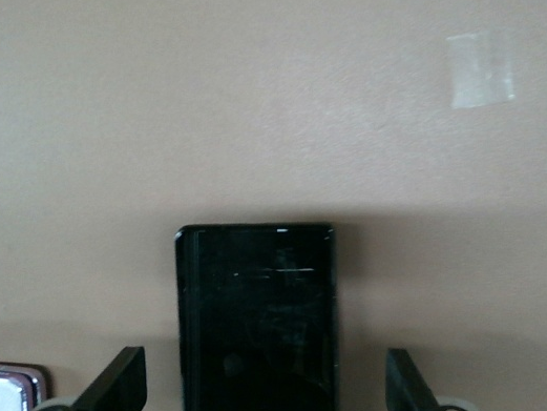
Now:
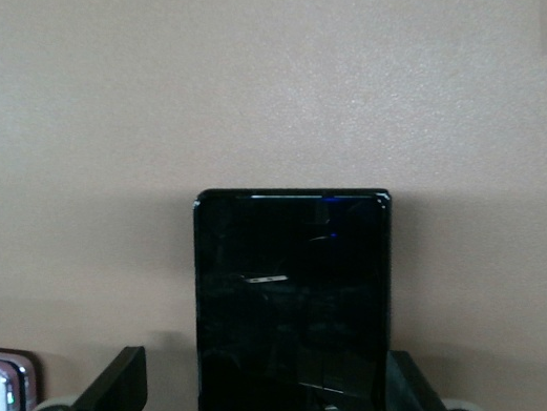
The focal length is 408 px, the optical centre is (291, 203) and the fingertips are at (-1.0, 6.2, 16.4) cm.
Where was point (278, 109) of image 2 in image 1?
[241, 158]
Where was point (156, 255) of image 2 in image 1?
[147, 279]
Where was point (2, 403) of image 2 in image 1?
[18, 409]
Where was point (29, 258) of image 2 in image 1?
[41, 285]
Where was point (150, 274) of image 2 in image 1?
[142, 296]
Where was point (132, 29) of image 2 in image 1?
[121, 95]
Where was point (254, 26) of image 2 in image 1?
[220, 90]
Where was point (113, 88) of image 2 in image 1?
[107, 143]
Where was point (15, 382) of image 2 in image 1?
[29, 391]
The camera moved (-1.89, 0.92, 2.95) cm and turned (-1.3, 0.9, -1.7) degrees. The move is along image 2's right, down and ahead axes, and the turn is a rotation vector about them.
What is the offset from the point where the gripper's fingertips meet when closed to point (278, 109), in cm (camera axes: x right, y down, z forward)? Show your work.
Same point in image 1: (241, 158)
Lens distortion: small
Without the rotation = (241, 158) rotated by (1.3, -0.9, 1.7) degrees = (236, 147)
Disparity in x = 236 - 278 = -42 px
Pixels from centre = 236 - 291 = -55 px
Depth = (focal length * move right - pixels from centre * move ahead) / disparity = (408 * (-1.89) - (-55) * 2.95) / (-42) = (-771.12 - (-162.25)) / (-42) = -608.87 / (-42) = 14.5 cm
Right of the camera = (x - centre x) * depth / focal length = (278 - 291) * 14.5 / 408 = -0.5 cm
Down from the camera = (y - centre y) * depth / focal length = (109 - 203) * 14.5 / 408 = -3.3 cm
From the fingertips = (right, down, depth) - fingertips = (-0.5, -3.3, 14.5) - (-1.0, 6.2, 16.4) = (0.5, -9.5, -1.9) cm
Between the fingers? no
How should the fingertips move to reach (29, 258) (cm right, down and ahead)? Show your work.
Same point in image 1: (41, 285)
Lens distortion: small
Without the rotation = (41, 285) rotated by (1.3, -0.9, 1.7) degrees = (31, 269)
Disparity in y = 269 - 258 = 11 px
Pixels from centre = 269 - 203 = 66 px
Depth = (focal length * move down - pixels from centre * move ahead) / disparity = (408 * 0.92 - 66 * 2.95) / 11 = (375.36 - 194.7) / 11 = 180.66 / 11 = 16.4 cm
Right of the camera ~ -10.7 cm
Down from the camera ~ 2.2 cm
From the fingertips = (right, down, depth) - fingertips = (-10.7, 2.2, 16.4) - (-1.0, 6.2, 16.4) = (-9.7, -4.0, 0.0) cm
Between the fingers? no
